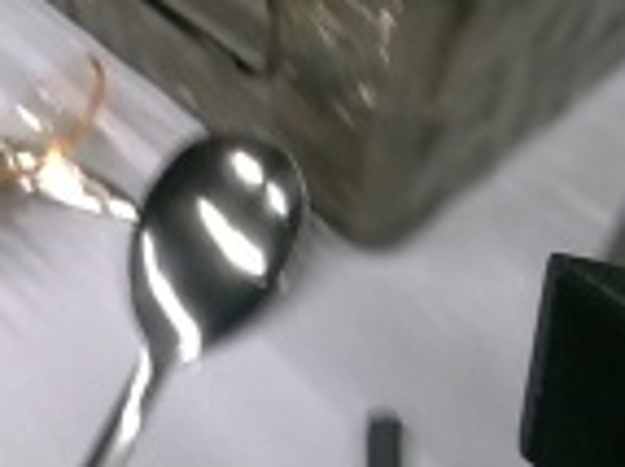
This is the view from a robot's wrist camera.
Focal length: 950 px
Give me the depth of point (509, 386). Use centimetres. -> ~20.3 centimetres
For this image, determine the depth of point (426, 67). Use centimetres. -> ~17.5 centimetres
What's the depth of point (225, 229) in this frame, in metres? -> ~0.203 metres
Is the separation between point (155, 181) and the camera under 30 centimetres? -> yes
